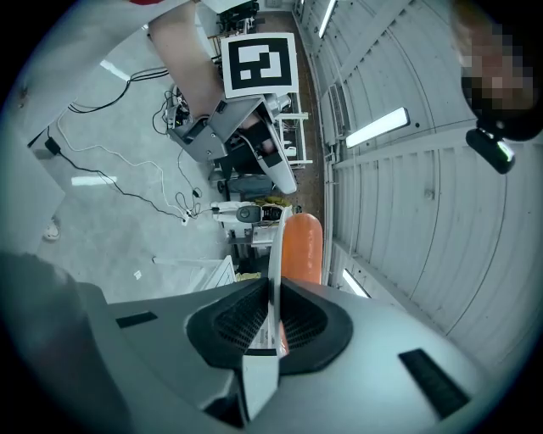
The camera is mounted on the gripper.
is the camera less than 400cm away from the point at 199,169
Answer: Yes
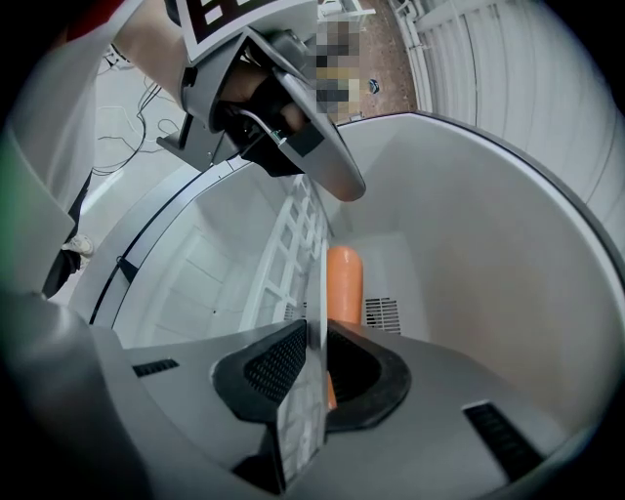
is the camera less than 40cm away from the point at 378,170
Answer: Yes
